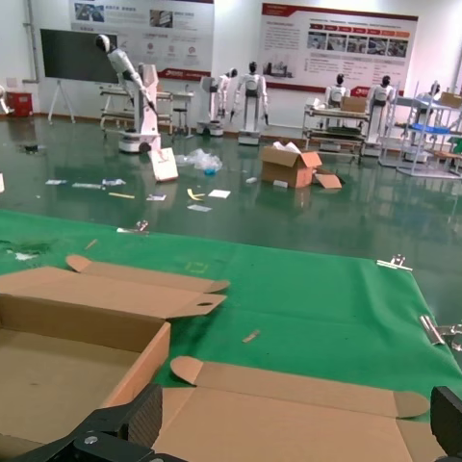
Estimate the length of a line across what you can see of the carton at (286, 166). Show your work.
Actual size ≈ 63.6 cm
Opposite edges: (263, 164), (313, 170)
Apparent size = √((313 - 263)² + (170 - 164)²) = 50 px
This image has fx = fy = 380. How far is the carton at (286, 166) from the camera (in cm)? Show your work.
Distance from the camera = focal length · actual size / apparent size = 380 · 63.6 / 50 = 483.4 cm
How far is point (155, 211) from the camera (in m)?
3.40
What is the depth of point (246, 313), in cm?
60.9
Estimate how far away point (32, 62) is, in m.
6.66
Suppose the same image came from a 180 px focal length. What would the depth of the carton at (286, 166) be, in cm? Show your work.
Distance from the camera = focal length · actual size / apparent size = 180 · 63.6 / 50 = 229.0 cm
